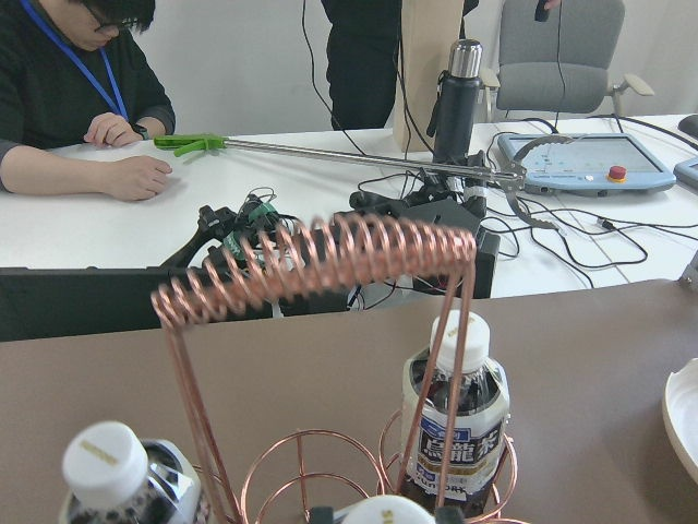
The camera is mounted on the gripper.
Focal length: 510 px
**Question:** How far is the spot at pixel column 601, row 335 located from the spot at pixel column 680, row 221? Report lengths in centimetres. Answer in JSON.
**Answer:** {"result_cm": 51.1}

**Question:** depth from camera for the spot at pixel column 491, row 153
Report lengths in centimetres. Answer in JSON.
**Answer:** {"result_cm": 109.6}

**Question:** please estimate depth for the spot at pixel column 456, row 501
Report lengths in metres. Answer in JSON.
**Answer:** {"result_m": 0.306}

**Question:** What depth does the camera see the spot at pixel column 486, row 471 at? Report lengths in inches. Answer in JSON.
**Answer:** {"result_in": 11.4}

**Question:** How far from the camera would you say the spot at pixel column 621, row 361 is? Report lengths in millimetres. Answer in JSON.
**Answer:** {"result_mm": 524}

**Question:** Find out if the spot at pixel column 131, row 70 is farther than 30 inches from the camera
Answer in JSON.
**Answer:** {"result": true}

